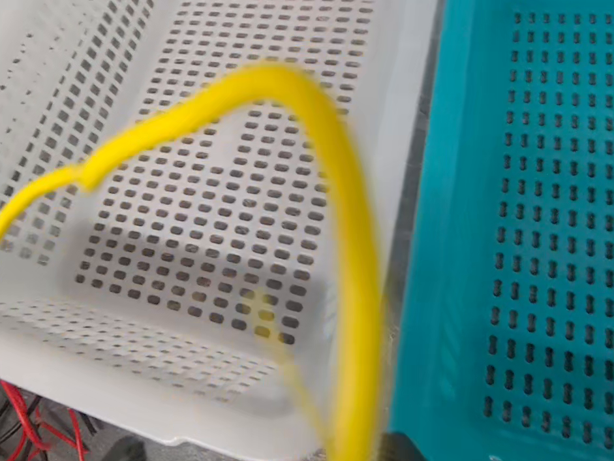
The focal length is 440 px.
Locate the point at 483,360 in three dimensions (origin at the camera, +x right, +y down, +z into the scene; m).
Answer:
(0.096, 0.067, 0.256)

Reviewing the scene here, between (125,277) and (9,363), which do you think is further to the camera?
(125,277)

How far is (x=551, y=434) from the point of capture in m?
0.240

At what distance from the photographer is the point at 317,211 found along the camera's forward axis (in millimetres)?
298

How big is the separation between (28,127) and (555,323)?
0.349 m

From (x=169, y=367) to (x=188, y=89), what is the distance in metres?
0.225

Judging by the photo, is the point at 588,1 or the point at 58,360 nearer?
the point at 58,360

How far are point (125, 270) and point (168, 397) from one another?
0.156 meters

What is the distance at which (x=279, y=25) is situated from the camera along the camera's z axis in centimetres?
35.8

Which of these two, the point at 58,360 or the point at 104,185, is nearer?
the point at 58,360

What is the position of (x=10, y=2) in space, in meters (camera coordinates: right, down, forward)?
(-0.201, -0.143, 0.274)

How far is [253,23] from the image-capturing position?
14.23 inches

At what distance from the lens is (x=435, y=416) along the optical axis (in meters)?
0.166

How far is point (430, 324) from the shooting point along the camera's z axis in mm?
167

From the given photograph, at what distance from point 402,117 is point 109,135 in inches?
9.83

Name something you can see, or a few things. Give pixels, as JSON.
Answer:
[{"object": "yellow cable", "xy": [356, 249]}]

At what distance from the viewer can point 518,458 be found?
227 millimetres

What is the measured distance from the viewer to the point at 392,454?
0.297ft
